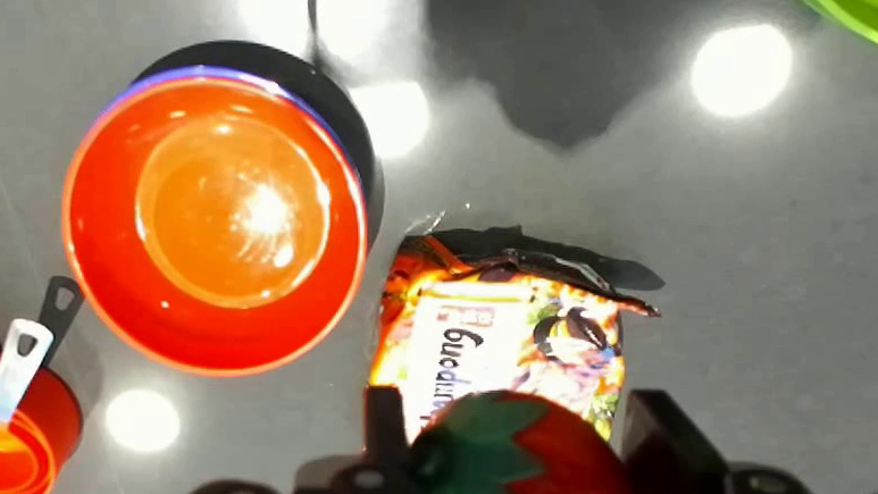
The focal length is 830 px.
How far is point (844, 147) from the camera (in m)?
0.401
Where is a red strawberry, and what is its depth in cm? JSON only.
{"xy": [519, 469], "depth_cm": 15.3}
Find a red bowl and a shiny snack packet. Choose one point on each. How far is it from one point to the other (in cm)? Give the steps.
Red bowl: at (211, 197), depth ≈ 42.1 cm
Shiny snack packet: at (503, 304), depth ≈ 40.0 cm
Offset across the image ≈ 15.5 cm
Depth offset = 42.1 - 40.0 = 2.1 cm
Distance = √(offset across the image² + depth offset²) = √(15.5² + 2.1²) = 15.6 cm
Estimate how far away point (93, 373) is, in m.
0.488
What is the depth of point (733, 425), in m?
0.479
